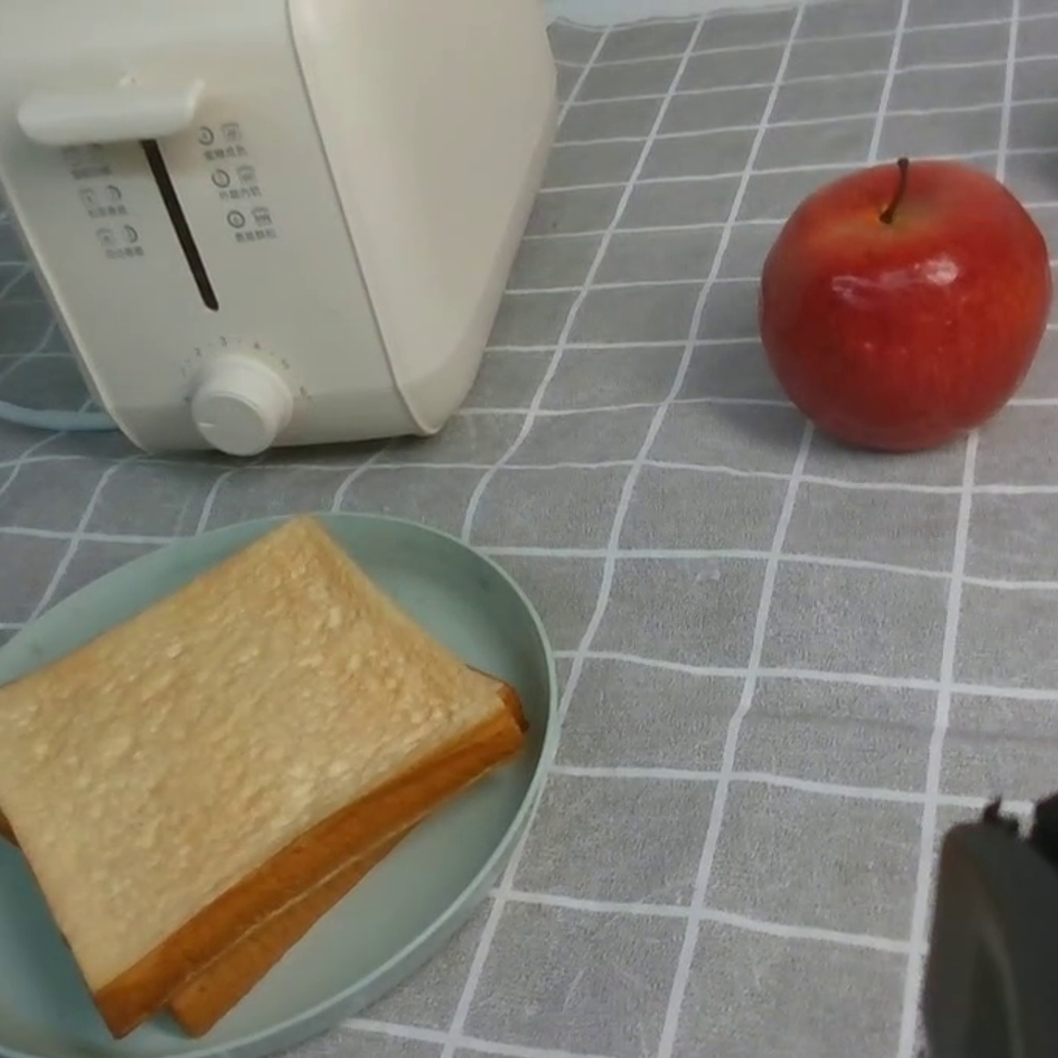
For the red apple at (909, 258), the width is 7.8cm.
The distance between the lens and the red apple at (909, 258) is 38.0cm.
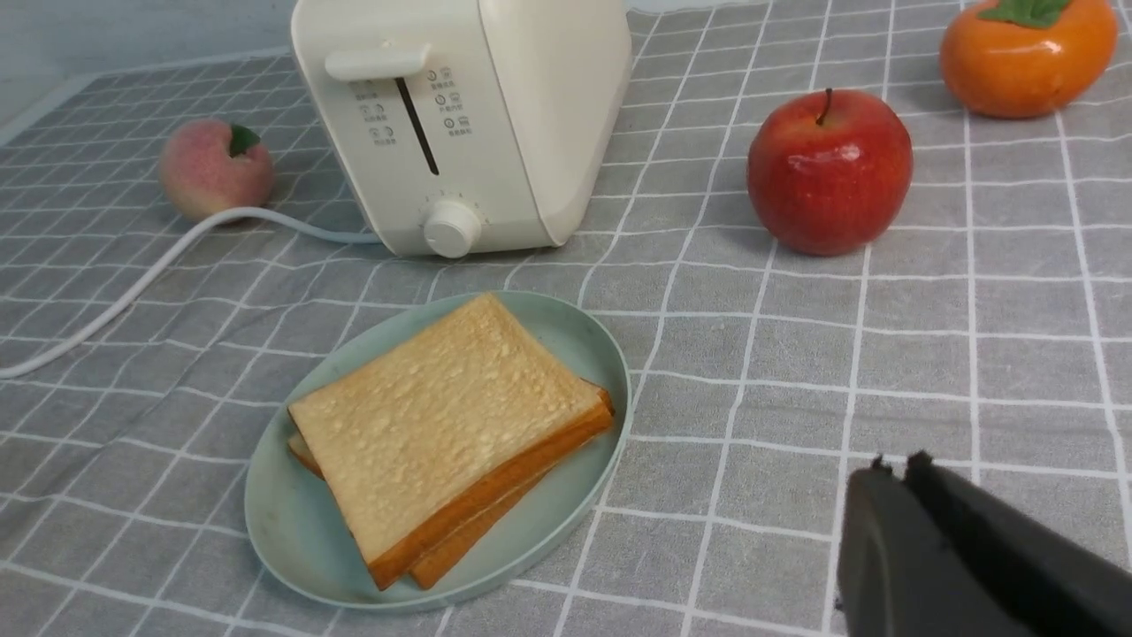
The distance between the lens and the red apple at (831, 144) is 38.0cm.
